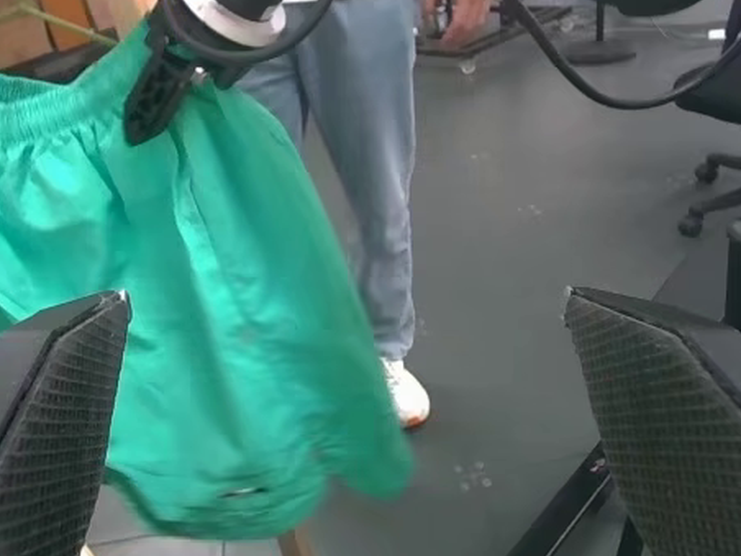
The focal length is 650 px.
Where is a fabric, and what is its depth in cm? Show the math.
Position in the image: (12, 200)
Edges: (105, 56), (161, 531)
Size in pixels = √((161 − 105)² + (531 − 56)²) = 478 px
Actual size ≈ 30.7 cm
Distance = focal length × actual size / size in pixels = 650 × 30.7 / 478 = 41.7 cm
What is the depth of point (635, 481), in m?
0.087
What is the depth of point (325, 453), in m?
0.446
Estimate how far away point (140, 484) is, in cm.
42.6
